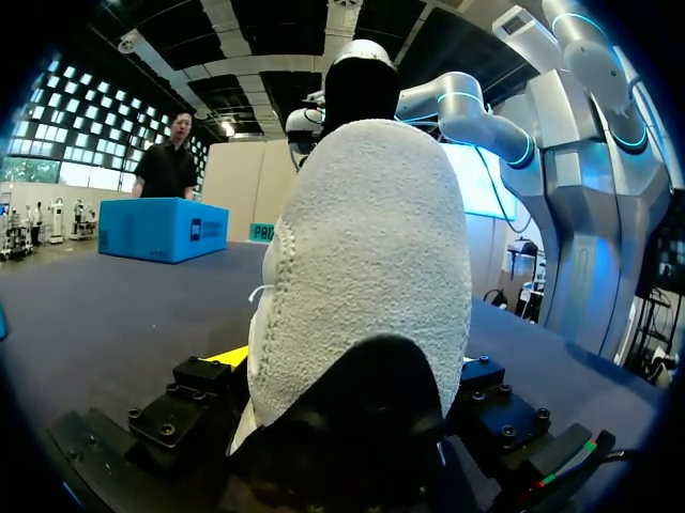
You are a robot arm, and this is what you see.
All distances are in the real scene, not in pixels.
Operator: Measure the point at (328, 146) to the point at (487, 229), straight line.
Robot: 2.93 meters
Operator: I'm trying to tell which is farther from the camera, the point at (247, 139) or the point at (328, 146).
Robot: The point at (247, 139)
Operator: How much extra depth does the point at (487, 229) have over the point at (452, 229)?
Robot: 2.29 meters
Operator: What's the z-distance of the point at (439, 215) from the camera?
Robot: 0.06 meters
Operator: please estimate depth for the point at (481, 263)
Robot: 2.41 meters
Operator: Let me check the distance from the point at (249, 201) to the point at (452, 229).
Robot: 2.64 meters
